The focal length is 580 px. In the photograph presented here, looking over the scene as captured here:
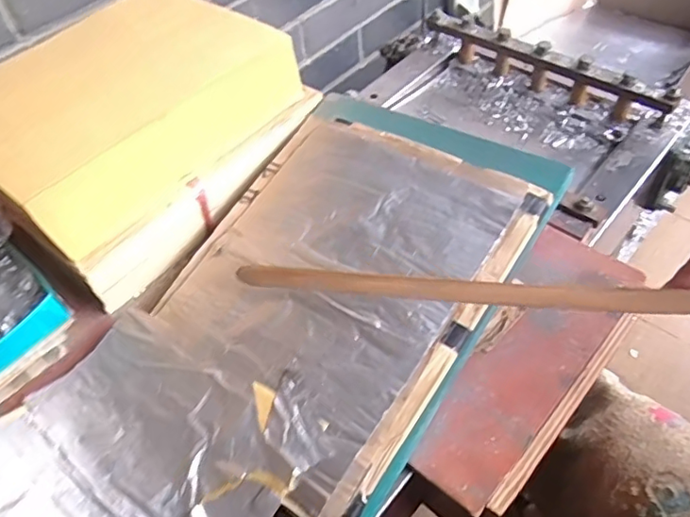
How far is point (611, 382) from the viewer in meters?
0.535

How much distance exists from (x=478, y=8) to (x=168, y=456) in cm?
96.6

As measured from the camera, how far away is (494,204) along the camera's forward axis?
1.377ft

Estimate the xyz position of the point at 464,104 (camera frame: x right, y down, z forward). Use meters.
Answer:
(0.136, -0.174, 0.651)

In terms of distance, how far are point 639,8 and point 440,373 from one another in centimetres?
74.7

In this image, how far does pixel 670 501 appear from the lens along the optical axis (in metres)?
0.441

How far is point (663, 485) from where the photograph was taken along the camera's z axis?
0.451 m

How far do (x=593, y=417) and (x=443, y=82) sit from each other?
0.402 meters

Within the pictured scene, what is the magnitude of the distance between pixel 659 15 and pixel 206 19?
67.1 cm

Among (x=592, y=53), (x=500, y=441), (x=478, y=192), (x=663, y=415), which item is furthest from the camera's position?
(x=592, y=53)

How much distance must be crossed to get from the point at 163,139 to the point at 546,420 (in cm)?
35.2

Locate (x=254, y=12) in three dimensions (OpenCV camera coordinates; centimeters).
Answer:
(-11.6, -31.5, 74.7)

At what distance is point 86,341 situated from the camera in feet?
1.519

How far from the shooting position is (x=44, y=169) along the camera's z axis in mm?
414

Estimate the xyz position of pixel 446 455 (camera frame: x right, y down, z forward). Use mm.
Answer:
(67, 129, 379)

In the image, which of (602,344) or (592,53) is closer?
(602,344)

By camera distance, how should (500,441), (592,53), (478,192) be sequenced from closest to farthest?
(500,441), (478,192), (592,53)

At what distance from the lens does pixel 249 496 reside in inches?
14.08

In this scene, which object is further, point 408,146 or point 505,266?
point 408,146

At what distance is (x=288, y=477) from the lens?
357mm

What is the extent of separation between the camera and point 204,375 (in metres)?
0.411

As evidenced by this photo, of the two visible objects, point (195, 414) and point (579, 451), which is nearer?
point (195, 414)

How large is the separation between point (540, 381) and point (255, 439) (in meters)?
0.202
